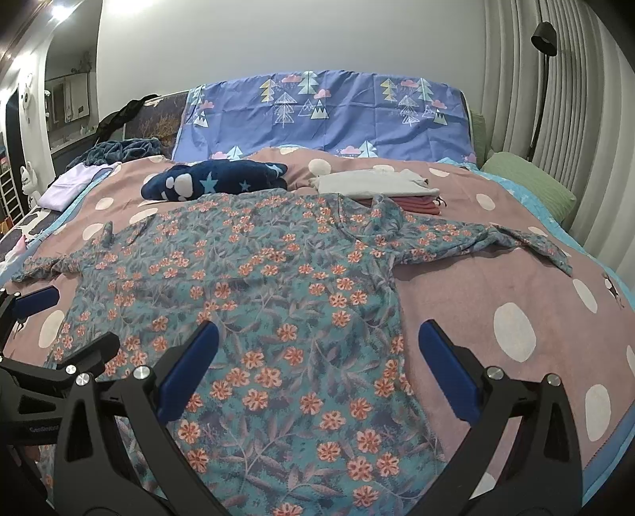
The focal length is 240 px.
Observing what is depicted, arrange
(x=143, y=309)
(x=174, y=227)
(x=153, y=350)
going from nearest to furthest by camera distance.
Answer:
(x=153, y=350) < (x=143, y=309) < (x=174, y=227)

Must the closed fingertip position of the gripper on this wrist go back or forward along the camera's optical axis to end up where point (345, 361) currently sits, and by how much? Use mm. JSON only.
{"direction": "forward", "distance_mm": 58}

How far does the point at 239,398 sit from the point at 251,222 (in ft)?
0.841

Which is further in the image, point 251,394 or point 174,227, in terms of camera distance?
point 174,227

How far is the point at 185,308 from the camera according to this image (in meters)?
0.219

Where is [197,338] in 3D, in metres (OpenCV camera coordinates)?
(-0.051, 0.036, 0.089)

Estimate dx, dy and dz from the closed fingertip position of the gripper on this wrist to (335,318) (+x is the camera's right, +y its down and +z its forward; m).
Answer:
(0.015, 0.024, 0.087)

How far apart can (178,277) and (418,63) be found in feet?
4.712

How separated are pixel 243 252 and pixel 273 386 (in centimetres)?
17.5

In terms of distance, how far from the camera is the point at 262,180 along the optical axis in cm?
50.2

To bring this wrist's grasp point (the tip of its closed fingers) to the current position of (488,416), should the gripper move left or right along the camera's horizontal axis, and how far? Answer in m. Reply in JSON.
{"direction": "right", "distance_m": 0.047}

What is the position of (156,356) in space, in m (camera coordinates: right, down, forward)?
(-0.149, 0.097, 0.174)

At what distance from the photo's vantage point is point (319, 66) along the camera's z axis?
96.7cm

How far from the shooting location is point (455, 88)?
34.62 inches

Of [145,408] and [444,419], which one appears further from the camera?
[444,419]

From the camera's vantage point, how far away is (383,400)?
156 millimetres

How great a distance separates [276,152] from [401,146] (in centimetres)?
54.6

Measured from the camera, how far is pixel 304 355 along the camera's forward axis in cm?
19.2

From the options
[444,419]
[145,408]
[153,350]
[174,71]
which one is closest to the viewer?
[145,408]

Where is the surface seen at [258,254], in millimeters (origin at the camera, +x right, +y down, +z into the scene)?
(-73, 2, 293)

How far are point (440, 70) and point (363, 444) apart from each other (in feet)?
5.059

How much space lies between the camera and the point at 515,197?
0.578 metres

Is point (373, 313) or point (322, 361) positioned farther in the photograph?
point (373, 313)

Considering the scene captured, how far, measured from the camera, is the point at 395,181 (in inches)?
17.41

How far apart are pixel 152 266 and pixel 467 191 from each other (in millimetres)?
758

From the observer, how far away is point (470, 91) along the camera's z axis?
0.977 metres

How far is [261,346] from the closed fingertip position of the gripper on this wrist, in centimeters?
9.7
